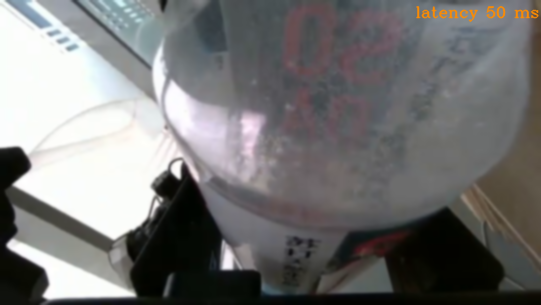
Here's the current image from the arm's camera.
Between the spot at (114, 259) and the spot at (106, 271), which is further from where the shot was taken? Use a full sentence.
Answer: Of the two, the spot at (106, 271) and the spot at (114, 259), the farther is the spot at (106, 271).
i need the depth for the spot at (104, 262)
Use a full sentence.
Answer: In this image, the depth of the spot at (104, 262) is roughly 1.24 m.
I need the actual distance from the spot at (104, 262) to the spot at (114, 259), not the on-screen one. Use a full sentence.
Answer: Measured in 3D, the distance from the spot at (104, 262) to the spot at (114, 259) is 0.67 m.
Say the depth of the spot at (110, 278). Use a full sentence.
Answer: The camera sees the spot at (110, 278) at a depth of 1.29 m.
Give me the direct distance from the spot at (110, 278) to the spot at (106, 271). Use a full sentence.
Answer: The spot at (106, 271) lies at a distance from the spot at (110, 278) of about 0.04 m.
